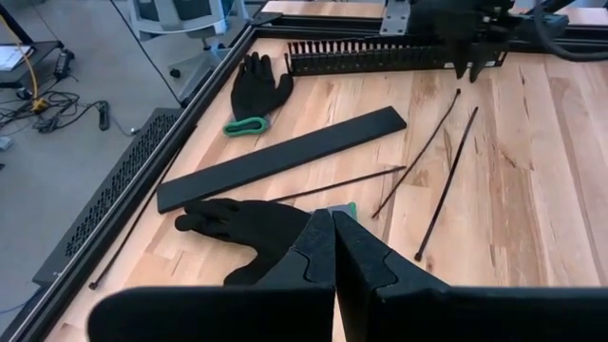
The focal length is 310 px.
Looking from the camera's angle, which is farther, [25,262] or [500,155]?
[25,262]

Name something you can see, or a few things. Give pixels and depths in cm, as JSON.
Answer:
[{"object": "black glove", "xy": [253, 228], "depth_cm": 38.6}]

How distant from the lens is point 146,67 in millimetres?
2393

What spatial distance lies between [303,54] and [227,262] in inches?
15.96

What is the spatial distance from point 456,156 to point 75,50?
3.348m

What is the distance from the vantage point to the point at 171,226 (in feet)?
1.414

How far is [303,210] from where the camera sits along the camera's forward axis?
0.424 m

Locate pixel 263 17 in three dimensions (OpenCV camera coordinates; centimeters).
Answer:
(-10.2, -37.1, 72.6)

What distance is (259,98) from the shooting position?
1.835 feet

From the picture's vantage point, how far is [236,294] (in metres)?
0.035

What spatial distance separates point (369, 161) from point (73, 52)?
3.254 metres

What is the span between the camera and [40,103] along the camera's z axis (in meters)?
2.164

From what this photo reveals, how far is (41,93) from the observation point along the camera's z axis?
230.5cm

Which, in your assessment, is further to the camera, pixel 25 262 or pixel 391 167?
pixel 25 262

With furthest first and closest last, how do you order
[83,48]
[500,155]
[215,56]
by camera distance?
[83,48]
[215,56]
[500,155]

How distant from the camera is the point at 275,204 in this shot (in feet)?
1.370

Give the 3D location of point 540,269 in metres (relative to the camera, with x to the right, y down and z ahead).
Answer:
(0.263, 0.107, 0.342)

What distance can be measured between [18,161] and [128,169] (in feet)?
5.228
